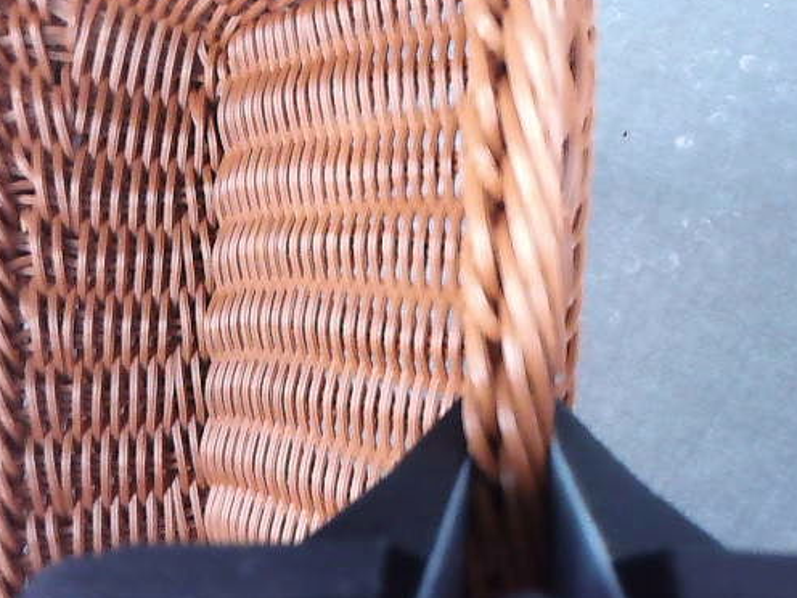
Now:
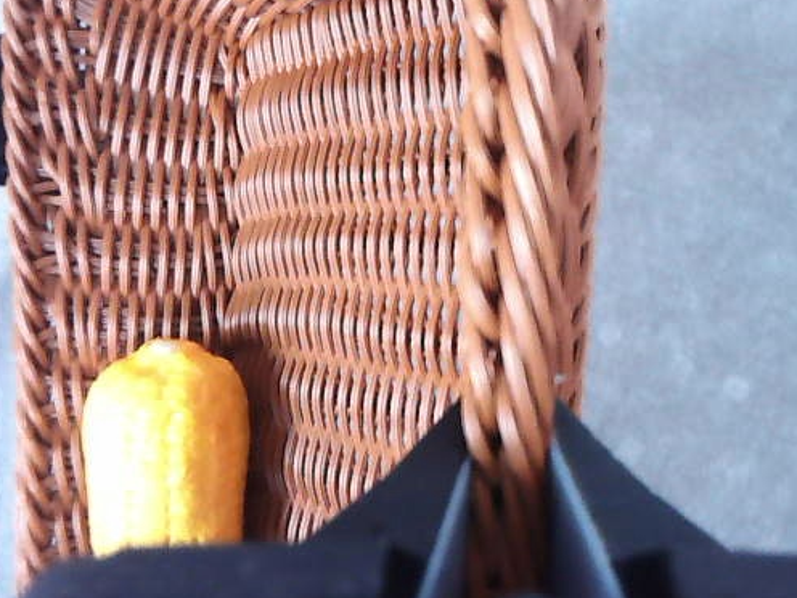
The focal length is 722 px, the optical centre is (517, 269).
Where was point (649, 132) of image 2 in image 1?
hidden
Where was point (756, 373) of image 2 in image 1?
hidden
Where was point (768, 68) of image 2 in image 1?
hidden
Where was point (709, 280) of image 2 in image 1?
hidden
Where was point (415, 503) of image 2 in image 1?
on the gripper
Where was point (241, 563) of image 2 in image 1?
on the gripper
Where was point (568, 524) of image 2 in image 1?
on the gripper
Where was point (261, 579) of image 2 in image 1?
on the gripper
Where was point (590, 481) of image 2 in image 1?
on the gripper
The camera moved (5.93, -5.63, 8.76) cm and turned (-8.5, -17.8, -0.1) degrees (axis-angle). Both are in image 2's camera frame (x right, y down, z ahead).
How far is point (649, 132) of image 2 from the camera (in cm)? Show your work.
Same point in image 1: hidden, so can't triangulate
Depth ≈ 36.9 cm
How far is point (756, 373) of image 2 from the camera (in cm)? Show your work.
Same point in image 1: hidden, so can't triangulate
Depth ≈ 32.0 cm
